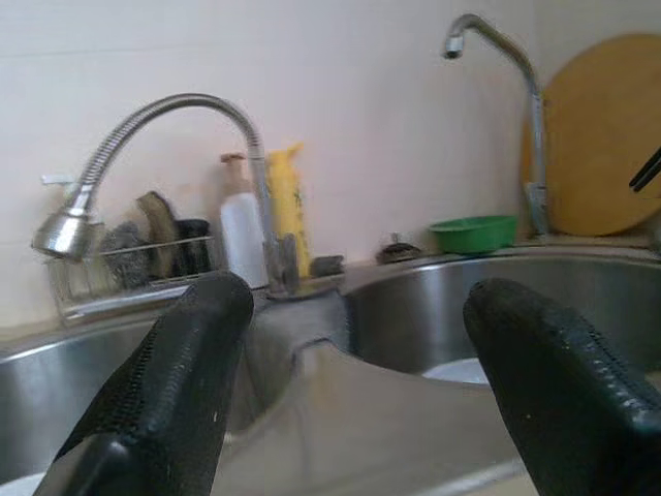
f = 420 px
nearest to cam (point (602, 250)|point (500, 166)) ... point (602, 250)
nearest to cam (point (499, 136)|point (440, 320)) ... point (440, 320)
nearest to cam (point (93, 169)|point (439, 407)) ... point (439, 407)
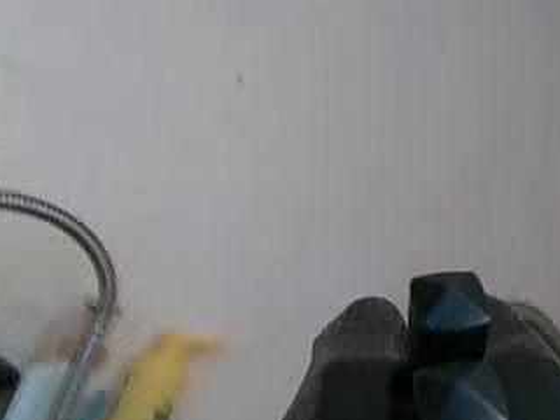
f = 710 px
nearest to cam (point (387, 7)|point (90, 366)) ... point (90, 366)
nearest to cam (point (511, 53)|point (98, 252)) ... point (98, 252)
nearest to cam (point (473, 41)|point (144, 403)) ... point (144, 403)
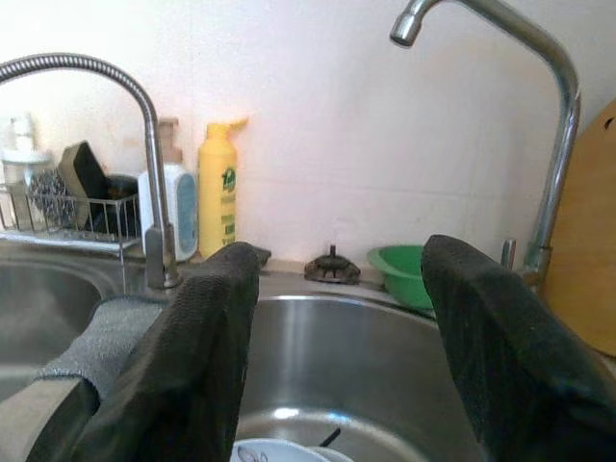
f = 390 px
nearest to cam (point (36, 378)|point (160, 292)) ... point (36, 378)
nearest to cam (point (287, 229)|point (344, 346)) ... point (344, 346)
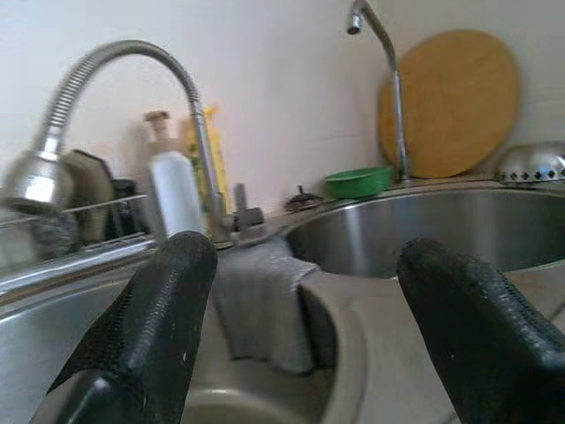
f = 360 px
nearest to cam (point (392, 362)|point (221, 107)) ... point (392, 362)
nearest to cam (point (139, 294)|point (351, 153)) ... point (139, 294)
